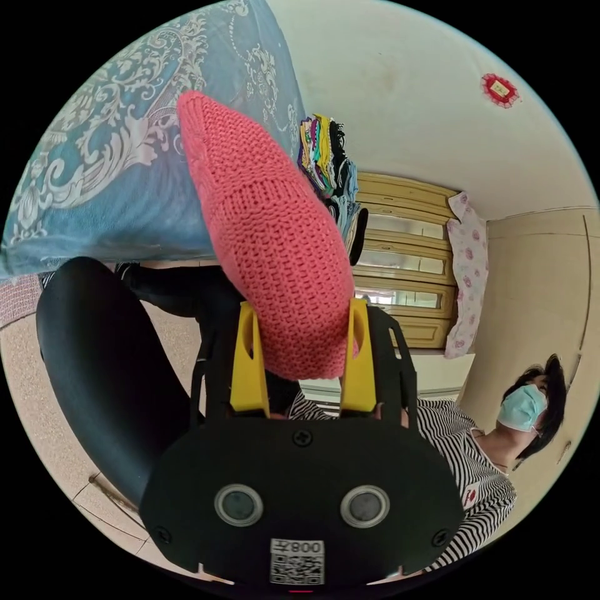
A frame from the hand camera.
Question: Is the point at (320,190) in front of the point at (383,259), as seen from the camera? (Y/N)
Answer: Y

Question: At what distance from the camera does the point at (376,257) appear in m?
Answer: 1.74

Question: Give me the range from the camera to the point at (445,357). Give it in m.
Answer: 1.70

